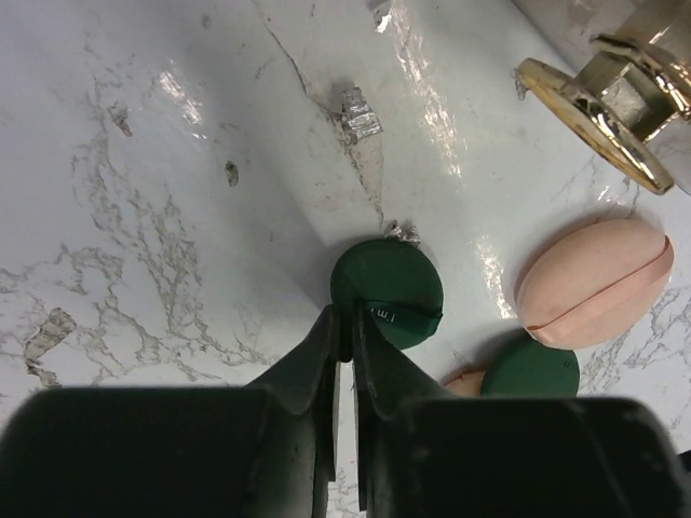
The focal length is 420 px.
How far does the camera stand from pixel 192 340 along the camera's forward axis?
15.2 cm

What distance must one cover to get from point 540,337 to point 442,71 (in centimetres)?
10.7

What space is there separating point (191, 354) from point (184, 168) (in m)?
0.07

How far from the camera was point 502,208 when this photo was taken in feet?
0.46

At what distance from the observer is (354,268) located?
0.13 meters

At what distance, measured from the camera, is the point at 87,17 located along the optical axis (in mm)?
92

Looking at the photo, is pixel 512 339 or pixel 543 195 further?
pixel 512 339

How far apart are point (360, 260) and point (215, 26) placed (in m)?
0.07

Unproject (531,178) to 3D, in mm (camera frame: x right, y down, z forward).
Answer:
(57, -26, 135)

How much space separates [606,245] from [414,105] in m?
0.09

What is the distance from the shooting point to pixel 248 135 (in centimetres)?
11.2

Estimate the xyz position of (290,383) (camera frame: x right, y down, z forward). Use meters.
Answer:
(-0.012, 0.024, 0.082)

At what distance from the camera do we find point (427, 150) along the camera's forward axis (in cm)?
12.3

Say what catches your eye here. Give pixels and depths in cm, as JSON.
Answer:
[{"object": "round gold jar", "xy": [588, 119], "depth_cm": 7.7}, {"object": "peach-pink disc", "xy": [466, 380], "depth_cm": 18.3}, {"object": "dark green disc", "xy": [394, 286], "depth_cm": 13.9}]

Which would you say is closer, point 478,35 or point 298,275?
point 478,35

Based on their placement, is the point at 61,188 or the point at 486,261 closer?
the point at 61,188

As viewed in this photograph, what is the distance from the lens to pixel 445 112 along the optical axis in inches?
4.63

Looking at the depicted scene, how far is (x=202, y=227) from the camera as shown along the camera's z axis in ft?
0.41
